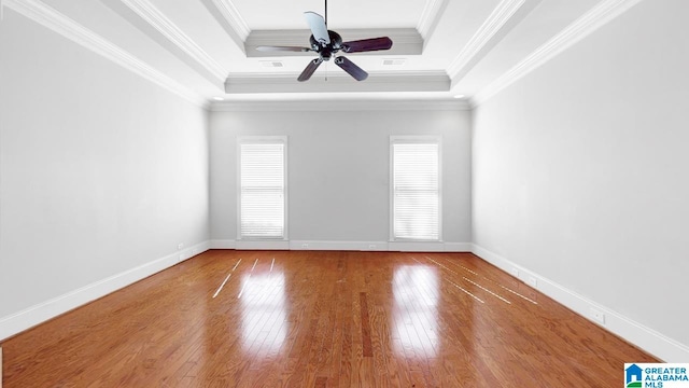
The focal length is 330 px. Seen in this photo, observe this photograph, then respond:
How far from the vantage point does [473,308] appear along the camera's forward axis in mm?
3508

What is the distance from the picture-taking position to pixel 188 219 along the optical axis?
5.96 meters

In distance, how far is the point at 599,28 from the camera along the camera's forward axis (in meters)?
3.16

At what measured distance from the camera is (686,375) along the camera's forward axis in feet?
7.32

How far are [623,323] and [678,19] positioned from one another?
2.44 m

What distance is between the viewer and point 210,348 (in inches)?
103

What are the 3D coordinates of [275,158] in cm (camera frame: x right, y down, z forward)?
(-144, -72, 673)

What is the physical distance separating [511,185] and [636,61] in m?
2.36

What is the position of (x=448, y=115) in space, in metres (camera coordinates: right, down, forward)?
(2.09, -1.57, 6.55)

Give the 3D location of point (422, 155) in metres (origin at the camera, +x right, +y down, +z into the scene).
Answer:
(1.58, -0.77, 6.60)

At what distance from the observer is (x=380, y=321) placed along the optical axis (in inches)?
124

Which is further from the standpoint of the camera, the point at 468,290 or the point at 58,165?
the point at 468,290

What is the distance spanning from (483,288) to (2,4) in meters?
5.74

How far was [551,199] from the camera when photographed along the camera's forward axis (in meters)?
3.92

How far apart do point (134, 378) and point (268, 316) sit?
1.26 metres

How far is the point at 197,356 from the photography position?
2.51 metres

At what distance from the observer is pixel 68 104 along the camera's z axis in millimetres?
3480

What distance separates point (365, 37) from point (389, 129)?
2276 mm

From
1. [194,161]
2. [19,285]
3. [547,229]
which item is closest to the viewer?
[19,285]

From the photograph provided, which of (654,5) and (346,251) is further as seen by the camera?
(346,251)

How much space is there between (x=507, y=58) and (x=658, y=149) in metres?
2.29

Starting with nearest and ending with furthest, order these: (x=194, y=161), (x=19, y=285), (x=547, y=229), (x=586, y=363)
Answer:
(x=586, y=363) < (x=19, y=285) < (x=547, y=229) < (x=194, y=161)

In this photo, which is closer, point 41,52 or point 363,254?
point 41,52
